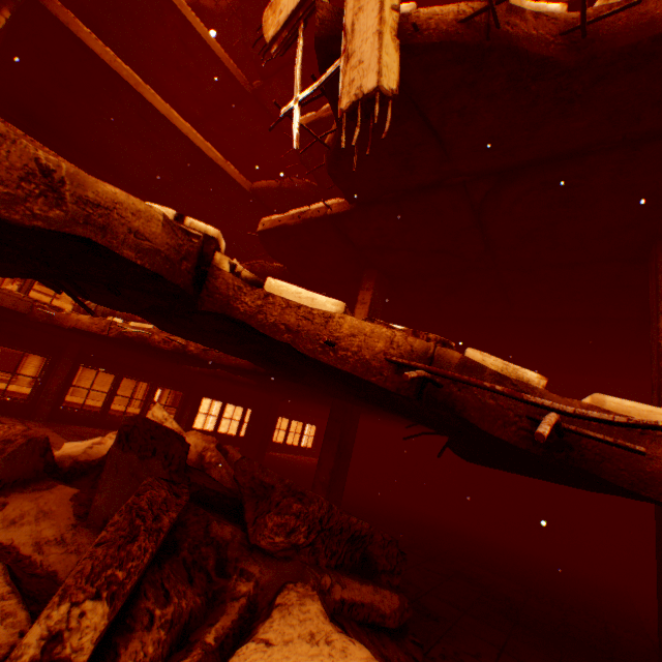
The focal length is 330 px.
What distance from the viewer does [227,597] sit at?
7.40 feet

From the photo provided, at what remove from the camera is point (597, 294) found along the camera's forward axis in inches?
257

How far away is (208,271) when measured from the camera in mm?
1954

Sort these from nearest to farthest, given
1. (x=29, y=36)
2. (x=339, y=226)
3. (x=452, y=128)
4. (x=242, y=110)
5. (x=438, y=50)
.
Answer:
1. (x=438, y=50)
2. (x=452, y=128)
3. (x=339, y=226)
4. (x=29, y=36)
5. (x=242, y=110)

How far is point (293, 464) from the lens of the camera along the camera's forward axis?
1525 centimetres

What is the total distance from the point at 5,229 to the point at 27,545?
2.41m

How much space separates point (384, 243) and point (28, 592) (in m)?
6.35

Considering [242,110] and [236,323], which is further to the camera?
[242,110]

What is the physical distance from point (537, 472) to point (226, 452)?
14.5ft

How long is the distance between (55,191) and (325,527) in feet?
8.75

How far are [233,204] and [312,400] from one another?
760 centimetres

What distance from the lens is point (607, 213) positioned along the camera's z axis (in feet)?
15.4

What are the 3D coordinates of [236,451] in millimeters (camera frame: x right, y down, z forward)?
(-1694, 2157, 5926)

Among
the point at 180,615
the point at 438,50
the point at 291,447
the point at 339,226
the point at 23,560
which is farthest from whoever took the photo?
the point at 291,447

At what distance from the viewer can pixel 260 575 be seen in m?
2.37

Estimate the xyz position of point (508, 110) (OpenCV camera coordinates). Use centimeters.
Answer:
(176, -219, 328)

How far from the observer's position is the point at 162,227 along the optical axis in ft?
4.85

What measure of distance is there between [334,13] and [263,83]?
980 centimetres

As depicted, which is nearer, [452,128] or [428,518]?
[452,128]

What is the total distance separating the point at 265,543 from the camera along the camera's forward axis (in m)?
2.40

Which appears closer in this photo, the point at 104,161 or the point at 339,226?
the point at 339,226

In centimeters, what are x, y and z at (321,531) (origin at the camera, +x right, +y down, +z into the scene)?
(-8, 156, 258)

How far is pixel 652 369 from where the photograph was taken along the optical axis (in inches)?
183
